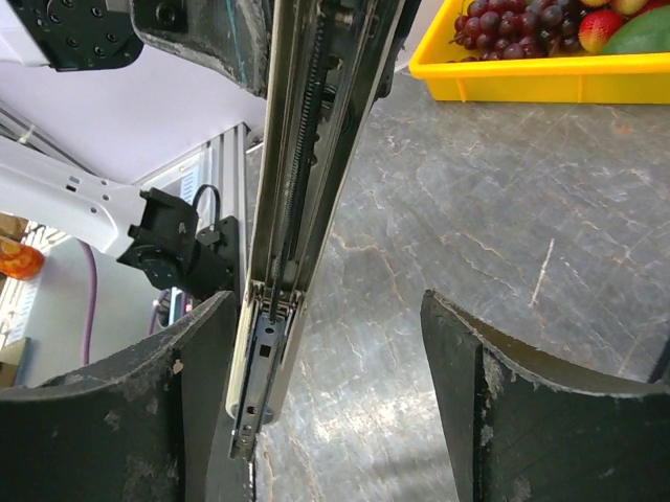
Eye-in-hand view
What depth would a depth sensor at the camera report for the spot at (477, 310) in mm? Approximately 371 millimetres.
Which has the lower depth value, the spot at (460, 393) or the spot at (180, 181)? The spot at (460, 393) sits closer.
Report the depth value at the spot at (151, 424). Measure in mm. Approximately 79 millimetres.
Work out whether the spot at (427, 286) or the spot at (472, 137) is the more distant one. The spot at (472, 137), I'd say.
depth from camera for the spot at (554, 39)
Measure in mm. The depth is 441 millimetres.
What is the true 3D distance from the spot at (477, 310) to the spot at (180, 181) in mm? That's roughly 553 millimetres.
